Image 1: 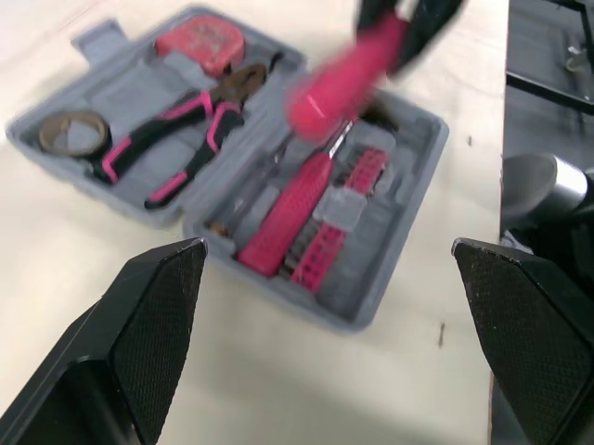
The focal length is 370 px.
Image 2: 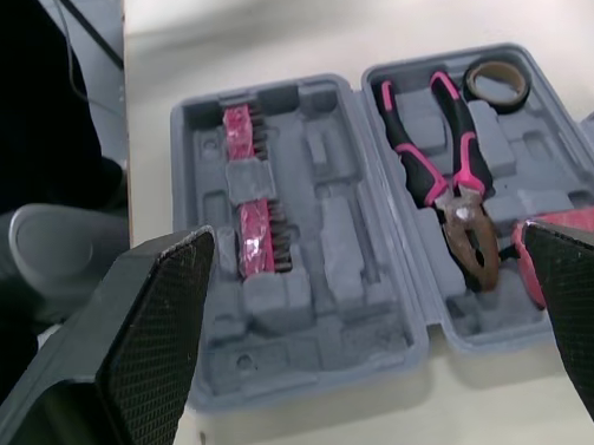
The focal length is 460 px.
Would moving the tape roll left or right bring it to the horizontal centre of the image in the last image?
Left.
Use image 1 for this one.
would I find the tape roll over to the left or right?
Left.
